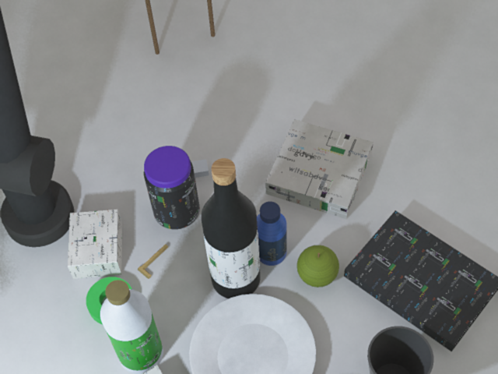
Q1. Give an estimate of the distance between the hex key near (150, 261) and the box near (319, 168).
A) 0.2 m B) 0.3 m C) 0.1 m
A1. B

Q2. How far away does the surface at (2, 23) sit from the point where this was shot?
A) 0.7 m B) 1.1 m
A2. B

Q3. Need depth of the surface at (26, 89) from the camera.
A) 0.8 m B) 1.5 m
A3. B

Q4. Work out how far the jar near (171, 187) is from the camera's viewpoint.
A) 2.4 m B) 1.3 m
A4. B

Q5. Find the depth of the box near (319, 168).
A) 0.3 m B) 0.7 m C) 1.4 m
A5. C

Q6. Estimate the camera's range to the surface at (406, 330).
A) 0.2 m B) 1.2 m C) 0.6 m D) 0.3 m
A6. B

